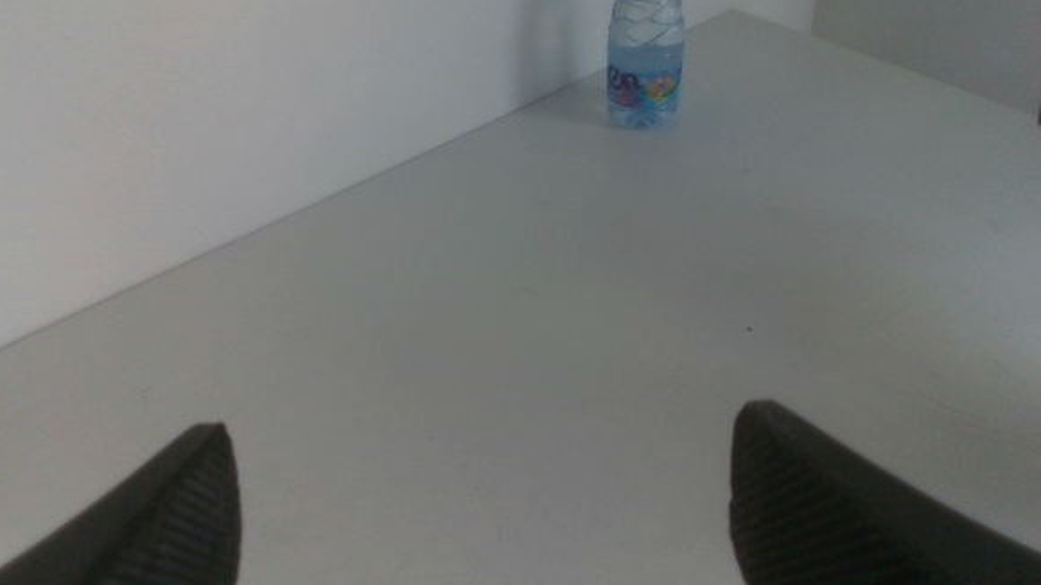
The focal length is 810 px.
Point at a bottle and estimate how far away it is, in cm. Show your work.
Pixel: (648, 26)
Edges: (609, 32), (682, 35)
Apparent size = sqrt((682 - 609)^2 + (35 - 32)^2) = 73 px
Actual size ≈ 6.3 cm
Depth = focal length * actual size / apparent size = 810 * 6.3 / 73 = 69.9 cm
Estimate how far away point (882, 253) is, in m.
0.585
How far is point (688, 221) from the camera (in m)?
0.642
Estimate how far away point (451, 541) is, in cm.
45.4
